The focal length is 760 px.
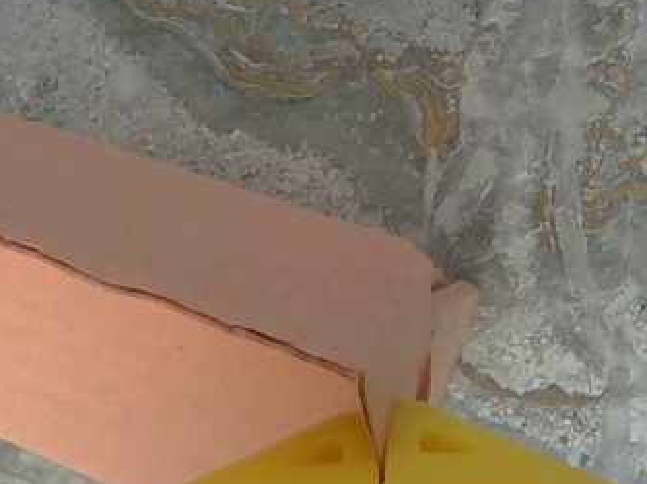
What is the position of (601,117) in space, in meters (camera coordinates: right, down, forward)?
(0.075, -0.033, 0.199)

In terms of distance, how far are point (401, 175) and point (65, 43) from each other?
0.116 meters

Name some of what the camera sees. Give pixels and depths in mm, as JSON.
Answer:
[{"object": "paper box", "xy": [100, 276], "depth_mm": 111}]

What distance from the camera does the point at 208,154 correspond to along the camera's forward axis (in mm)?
228

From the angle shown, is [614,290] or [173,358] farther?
[614,290]

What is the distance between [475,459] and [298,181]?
14.9cm

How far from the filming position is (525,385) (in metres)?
0.205

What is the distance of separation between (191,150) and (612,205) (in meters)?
0.122

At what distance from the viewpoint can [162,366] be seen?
110mm

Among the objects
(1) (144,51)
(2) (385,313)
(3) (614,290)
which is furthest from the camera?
(1) (144,51)

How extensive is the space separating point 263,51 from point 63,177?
10.4 centimetres

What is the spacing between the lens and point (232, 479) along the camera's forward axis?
0.077 meters

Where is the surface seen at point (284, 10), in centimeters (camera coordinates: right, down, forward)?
(-1.2, -6.9, 22.1)

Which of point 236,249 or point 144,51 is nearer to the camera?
point 236,249

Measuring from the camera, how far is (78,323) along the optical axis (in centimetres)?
11.5

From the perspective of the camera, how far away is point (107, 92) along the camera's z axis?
236 mm

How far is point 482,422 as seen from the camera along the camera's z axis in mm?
208

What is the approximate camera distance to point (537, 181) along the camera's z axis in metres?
0.203
